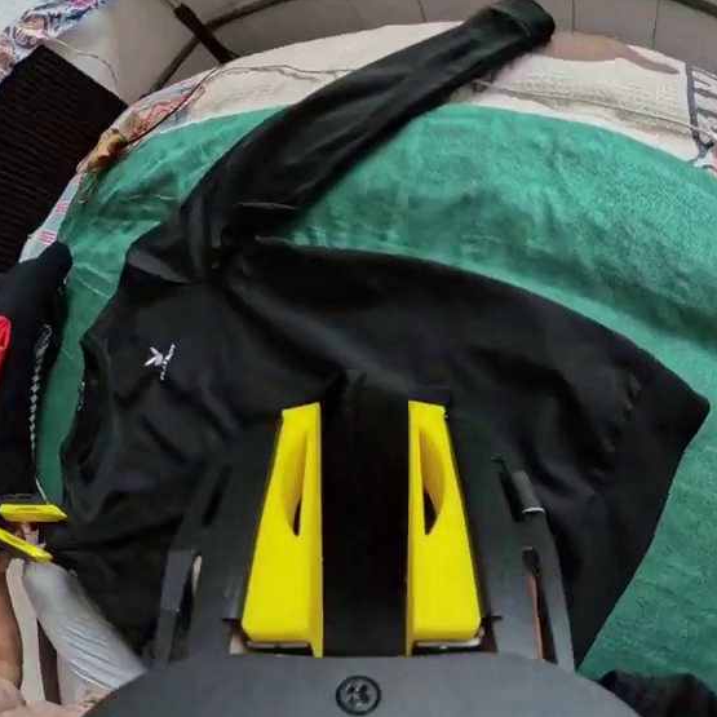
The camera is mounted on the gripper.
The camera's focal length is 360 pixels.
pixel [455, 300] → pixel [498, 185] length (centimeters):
13
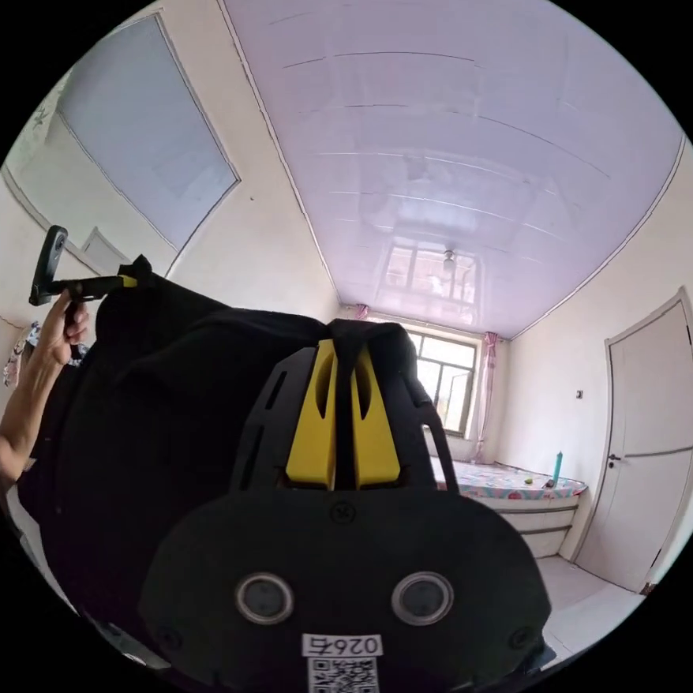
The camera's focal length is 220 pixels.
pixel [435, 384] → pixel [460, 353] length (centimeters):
85
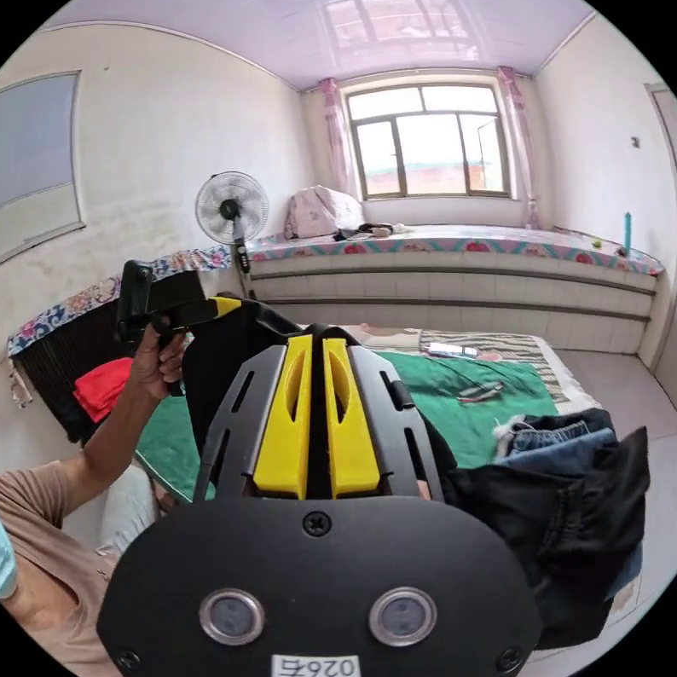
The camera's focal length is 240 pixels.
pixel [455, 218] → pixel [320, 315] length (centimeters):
258
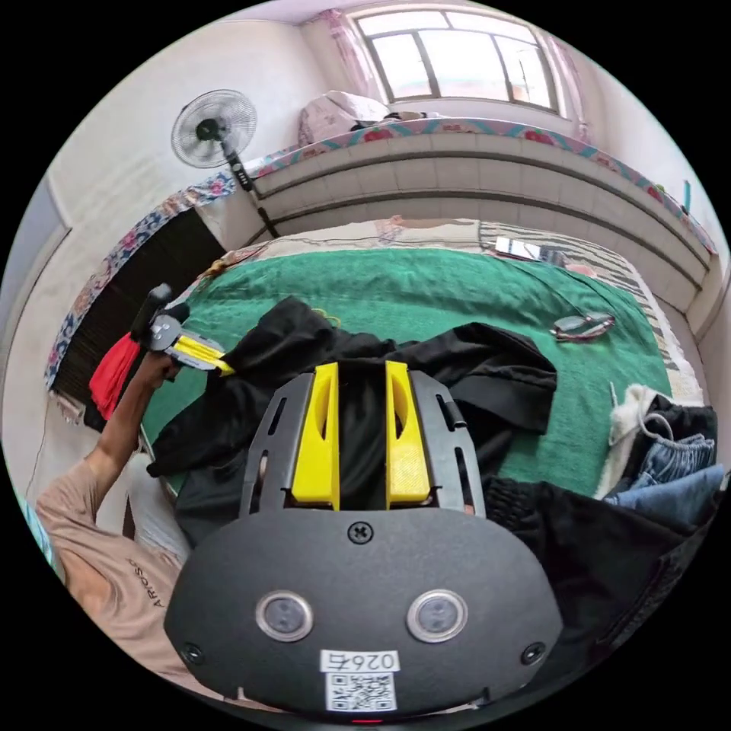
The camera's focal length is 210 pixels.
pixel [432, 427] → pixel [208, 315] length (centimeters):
91
